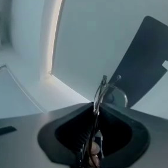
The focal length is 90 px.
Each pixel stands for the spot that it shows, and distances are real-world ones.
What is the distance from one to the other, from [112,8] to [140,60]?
422 millimetres

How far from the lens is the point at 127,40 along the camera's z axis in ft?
1.72

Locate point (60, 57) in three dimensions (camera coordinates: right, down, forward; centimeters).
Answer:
(-28.2, -29.2, 99.5)

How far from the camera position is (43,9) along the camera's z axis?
0.58 meters

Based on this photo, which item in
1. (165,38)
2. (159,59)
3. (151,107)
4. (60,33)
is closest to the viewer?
(165,38)

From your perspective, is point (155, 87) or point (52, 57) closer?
point (155, 87)

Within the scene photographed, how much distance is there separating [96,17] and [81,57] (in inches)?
15.62

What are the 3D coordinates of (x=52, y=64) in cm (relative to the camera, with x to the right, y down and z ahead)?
(-42.2, -23.8, 115.0)

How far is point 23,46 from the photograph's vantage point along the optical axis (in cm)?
108.4

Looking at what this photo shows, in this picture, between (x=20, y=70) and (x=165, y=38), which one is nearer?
(x=165, y=38)

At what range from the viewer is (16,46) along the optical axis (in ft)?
4.03

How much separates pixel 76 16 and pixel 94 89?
74.6 centimetres

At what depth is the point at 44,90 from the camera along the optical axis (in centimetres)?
114.3

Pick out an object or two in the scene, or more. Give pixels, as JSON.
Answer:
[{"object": "glasses", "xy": [108, 95]}]

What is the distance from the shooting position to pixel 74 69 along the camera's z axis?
966mm

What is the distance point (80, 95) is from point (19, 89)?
0.79 m

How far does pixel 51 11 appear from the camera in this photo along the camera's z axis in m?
0.64

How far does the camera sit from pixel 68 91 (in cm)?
120.4
